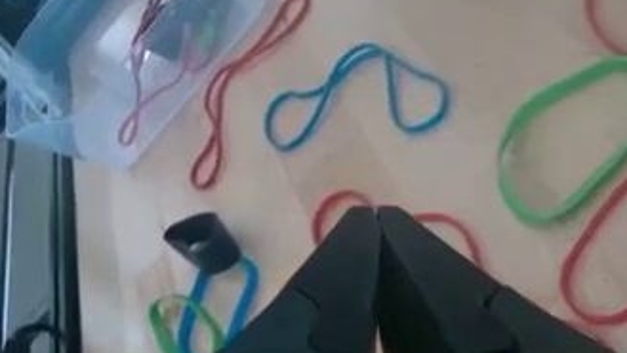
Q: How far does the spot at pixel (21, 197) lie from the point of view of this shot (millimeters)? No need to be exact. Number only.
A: 564
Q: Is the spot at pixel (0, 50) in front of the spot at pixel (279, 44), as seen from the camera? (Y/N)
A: N
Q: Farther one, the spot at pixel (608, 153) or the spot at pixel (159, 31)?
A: spot at pixel (159, 31)
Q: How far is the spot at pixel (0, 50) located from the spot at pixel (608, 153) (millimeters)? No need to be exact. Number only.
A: 575
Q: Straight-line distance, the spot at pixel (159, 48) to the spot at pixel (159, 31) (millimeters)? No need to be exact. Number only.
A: 12
